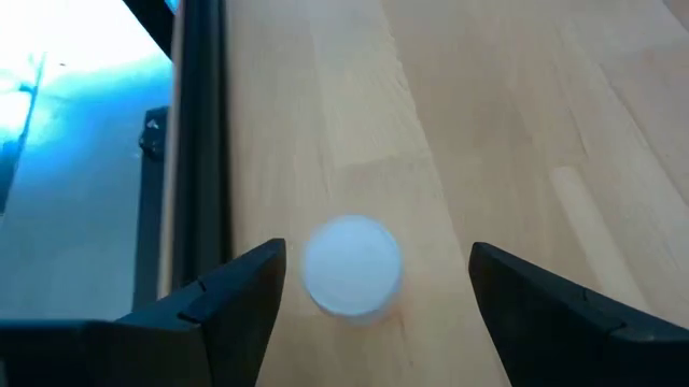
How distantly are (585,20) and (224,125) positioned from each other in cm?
20.2

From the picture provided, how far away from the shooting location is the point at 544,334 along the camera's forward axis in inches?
2.84

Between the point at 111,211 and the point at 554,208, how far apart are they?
4.496 ft

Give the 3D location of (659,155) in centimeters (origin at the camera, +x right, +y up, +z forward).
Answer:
(13.6, 1.8, 15.0)

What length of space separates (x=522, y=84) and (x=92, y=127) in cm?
162.5

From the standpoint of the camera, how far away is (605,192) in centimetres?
14.7

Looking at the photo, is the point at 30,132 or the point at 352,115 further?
the point at 30,132

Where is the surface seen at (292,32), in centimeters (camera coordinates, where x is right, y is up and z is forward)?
(-3.4, 10.1, 21.2)

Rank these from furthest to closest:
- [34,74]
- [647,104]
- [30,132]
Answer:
[34,74], [30,132], [647,104]

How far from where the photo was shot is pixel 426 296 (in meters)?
0.140

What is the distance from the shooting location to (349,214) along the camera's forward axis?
0.522 ft

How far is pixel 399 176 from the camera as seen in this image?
0.536 feet

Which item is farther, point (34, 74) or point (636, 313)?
point (34, 74)

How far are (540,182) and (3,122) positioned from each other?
2.016 m

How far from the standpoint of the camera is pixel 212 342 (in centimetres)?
6.1

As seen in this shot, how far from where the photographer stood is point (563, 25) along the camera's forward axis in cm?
18.6

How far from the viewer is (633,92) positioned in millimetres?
164
